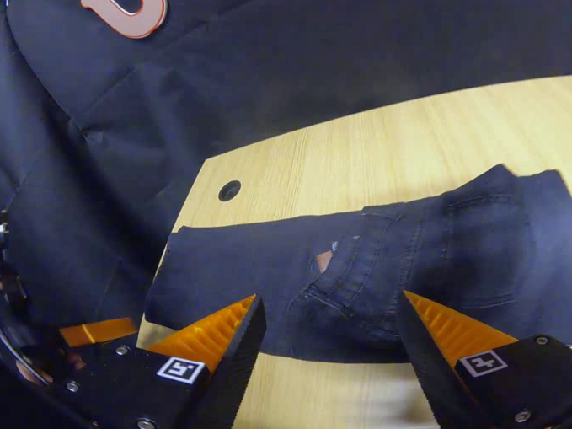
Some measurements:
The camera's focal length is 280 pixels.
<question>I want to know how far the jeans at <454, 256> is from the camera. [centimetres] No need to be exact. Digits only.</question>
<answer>20</answer>
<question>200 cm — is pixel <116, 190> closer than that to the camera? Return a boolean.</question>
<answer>True</answer>
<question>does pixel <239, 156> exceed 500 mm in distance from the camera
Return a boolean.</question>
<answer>True</answer>
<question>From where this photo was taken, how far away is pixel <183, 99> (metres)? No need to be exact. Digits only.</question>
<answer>0.58</answer>
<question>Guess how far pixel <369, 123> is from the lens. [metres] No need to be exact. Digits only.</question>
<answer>0.46</answer>
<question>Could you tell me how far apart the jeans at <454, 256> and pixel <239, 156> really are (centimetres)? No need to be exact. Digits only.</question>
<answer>53</answer>
